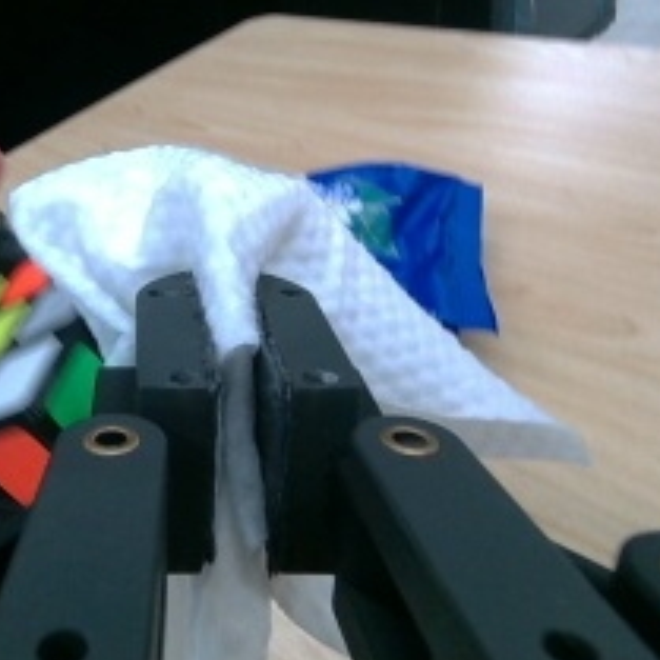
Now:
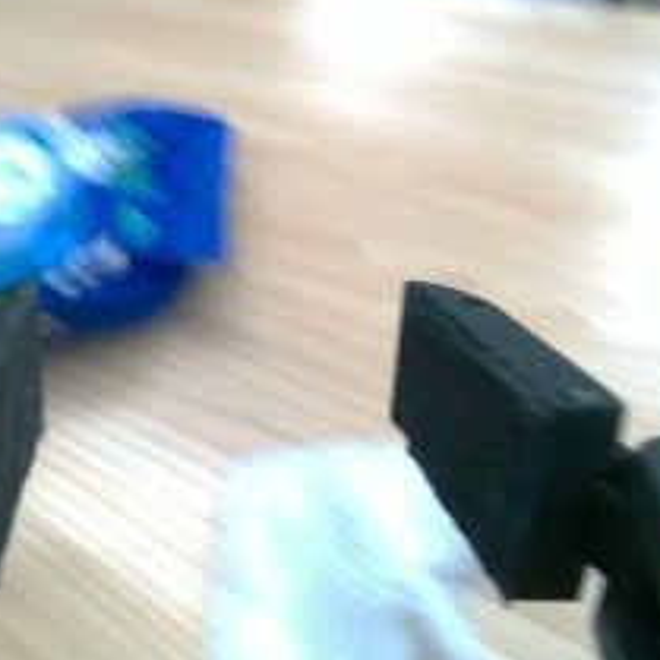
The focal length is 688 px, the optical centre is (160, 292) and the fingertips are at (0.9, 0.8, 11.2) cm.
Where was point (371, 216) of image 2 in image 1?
[627, 283]
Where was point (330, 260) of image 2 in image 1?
[594, 332]
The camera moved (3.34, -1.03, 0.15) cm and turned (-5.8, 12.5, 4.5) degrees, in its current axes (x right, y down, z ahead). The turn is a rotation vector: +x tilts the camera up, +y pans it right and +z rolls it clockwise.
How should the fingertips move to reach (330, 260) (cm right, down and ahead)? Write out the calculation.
Same point in image 1: (594, 332)
Lens distortion: small
Corrected for the turn = (594, 332) rotated by (5.8, -12.5, -4.5) degrees = (406, 236)
Parallax in x = 406 - 330 = 76 px
Pixels from centre = 406 - 160 = 246 px
Depth = (focal length × move right - pixels from centre × move ahead) / parallax = (688 × 3.34 - 246 × 0.15) / 76 = (2297.92 - 36.9) / 76 = 2261.02 / 76 = 29.8 cm
Right of the camera = (x - centre x) × depth / focal length = (330 - 160) × 29.8 / 688 = 7.4 cm
Down from the camera = (y - centre y) × depth / focal length = (260 - 292) × 29.8 / 688 = -1.4 cm
Offset = (right, down, depth) - fingertips = (7.4, -1.4, 29.8) - (0.9, 0.8, 11.2) = (6.5, -2.2, 18.6) cm
If I closed now, would that point be between the fingertips? no
